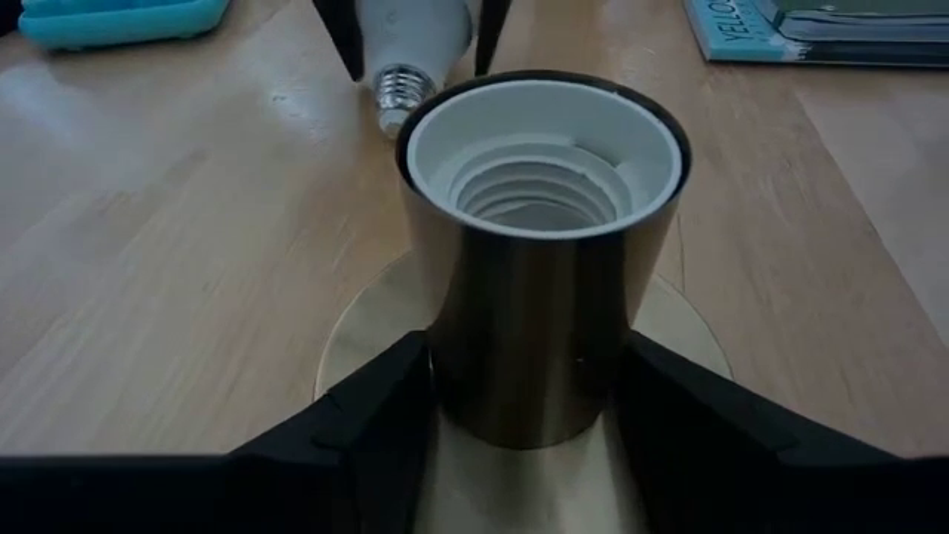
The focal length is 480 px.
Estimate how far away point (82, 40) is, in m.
0.278
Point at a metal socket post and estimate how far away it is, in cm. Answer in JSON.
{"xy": [544, 160], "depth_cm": 8.5}
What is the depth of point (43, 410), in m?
0.129
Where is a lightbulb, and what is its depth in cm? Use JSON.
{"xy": [417, 30], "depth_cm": 20.1}
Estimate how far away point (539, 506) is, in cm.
10.1
